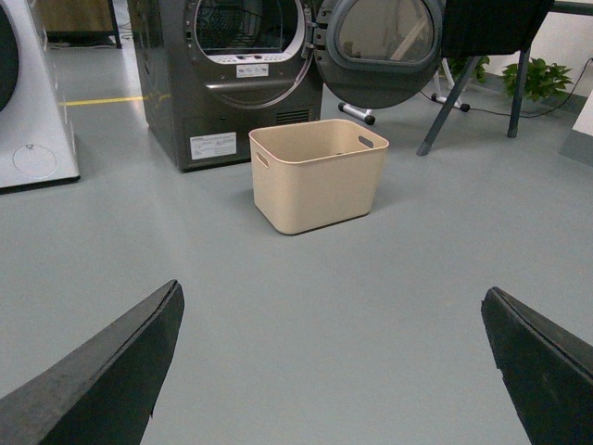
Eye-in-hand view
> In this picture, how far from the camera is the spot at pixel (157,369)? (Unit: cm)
It's roughly 8.7 cm from the lens.
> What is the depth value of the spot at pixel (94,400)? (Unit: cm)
6.4 cm, roughly.
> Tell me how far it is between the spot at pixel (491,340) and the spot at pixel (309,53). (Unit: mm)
That's roughly 1420 mm.
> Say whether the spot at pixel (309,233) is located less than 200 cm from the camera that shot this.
yes
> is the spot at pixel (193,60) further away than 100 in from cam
no
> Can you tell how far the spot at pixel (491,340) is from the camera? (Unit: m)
Depth: 0.098 m.
